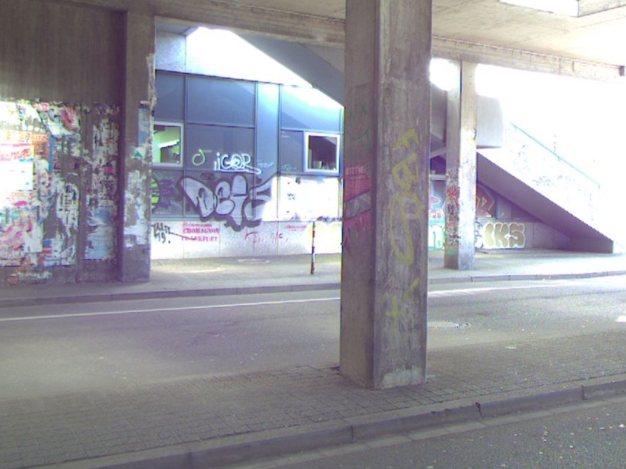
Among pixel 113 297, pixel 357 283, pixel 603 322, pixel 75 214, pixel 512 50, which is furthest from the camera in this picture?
pixel 512 50

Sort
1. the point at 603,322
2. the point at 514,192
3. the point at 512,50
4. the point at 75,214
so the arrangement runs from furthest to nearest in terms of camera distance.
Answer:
the point at 514,192 → the point at 512,50 → the point at 75,214 → the point at 603,322

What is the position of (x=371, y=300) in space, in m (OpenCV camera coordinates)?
(0.44, 0.46, 5.27)

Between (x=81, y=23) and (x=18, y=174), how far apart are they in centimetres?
259

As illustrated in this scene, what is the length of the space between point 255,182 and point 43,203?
243 inches

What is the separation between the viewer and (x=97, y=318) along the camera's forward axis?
29.6 ft

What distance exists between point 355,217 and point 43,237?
825cm

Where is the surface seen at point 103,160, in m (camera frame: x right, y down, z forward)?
(-3.50, -1.20, 12.53)

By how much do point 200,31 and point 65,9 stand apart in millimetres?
4782

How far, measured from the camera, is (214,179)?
55.8ft

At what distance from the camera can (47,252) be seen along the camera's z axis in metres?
12.2

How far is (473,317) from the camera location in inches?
343

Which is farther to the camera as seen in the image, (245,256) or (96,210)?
(245,256)

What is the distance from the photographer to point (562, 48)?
16590mm

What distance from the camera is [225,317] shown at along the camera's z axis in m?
9.04

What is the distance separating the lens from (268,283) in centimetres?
1263

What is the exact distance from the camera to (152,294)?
37.1 feet

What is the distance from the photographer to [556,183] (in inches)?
766

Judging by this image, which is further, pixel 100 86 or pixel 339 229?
pixel 100 86

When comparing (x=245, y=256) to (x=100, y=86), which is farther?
(x=245, y=256)

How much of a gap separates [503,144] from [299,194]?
543 centimetres

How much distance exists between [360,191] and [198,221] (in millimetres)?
12002

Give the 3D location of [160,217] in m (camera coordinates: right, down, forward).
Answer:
(-3.36, -0.37, 16.55)
